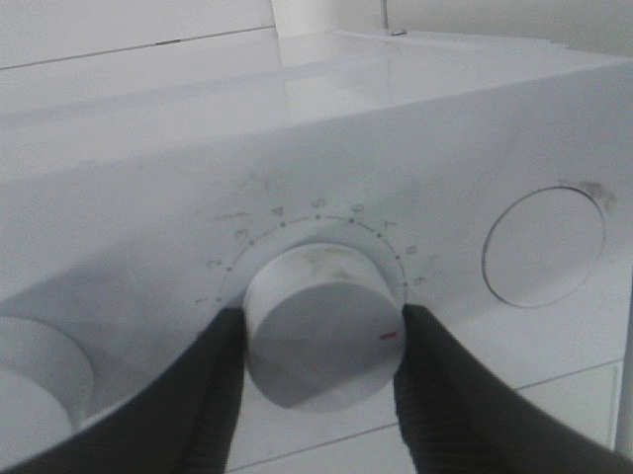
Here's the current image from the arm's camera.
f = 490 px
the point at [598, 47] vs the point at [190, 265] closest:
the point at [190, 265]
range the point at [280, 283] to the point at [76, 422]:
54 mm
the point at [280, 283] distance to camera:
109 mm
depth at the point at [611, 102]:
122 mm
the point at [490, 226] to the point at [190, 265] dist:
75 mm
